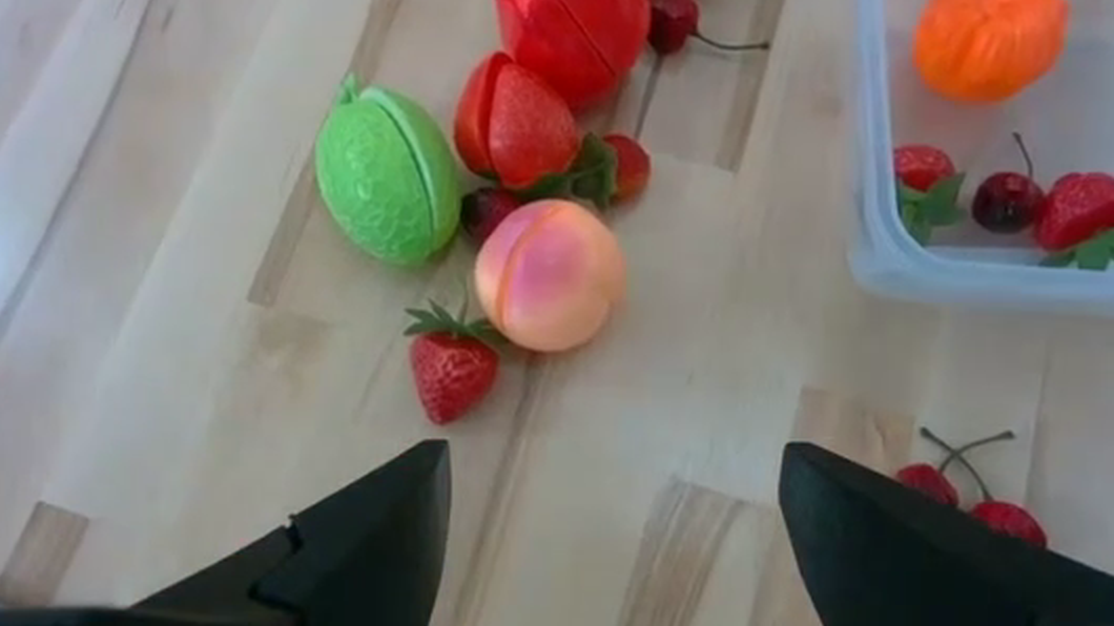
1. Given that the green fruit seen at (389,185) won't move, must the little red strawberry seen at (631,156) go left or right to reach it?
left
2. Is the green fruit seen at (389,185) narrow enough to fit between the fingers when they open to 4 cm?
no
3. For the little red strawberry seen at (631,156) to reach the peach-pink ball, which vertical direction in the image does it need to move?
down
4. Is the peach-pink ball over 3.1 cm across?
yes
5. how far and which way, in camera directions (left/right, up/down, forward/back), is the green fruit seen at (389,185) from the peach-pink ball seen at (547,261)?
5.5 cm left, 2.8 cm up, 0.8 cm forward
